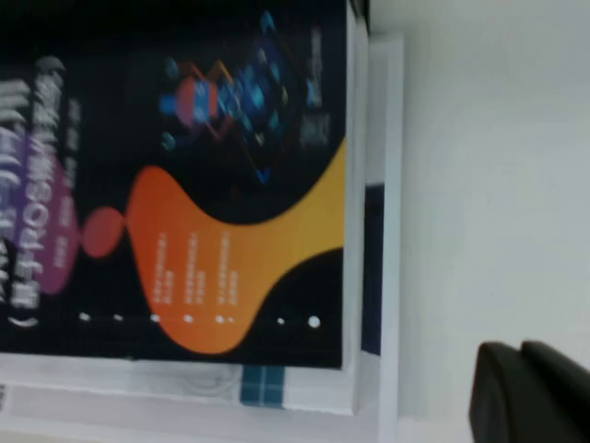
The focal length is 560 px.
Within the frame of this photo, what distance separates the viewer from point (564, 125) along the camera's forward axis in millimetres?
286

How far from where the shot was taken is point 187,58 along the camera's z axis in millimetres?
297

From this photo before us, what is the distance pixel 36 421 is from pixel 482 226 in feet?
0.876

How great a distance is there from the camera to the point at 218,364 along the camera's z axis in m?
0.267

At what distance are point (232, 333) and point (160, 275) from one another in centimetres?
4.9

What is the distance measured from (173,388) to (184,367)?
0.011 metres

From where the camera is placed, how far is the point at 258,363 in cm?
25.9

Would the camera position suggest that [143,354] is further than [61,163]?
No

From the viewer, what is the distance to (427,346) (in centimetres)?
28.2

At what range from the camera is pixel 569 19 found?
298mm

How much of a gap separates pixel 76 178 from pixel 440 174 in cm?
19.7

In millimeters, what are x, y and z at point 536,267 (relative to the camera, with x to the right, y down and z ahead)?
(119, 16, 275)

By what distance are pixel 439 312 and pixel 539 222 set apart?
0.217 ft

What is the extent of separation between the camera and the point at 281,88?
278 mm

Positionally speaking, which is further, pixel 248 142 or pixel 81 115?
pixel 81 115

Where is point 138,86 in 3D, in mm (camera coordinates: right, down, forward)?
(-84, -80, 304)

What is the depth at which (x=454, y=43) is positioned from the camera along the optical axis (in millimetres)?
311

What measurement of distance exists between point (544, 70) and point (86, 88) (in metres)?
0.248

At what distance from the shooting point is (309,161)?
0.267m

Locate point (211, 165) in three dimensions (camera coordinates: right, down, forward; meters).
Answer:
(-0.041, -0.034, 0.283)
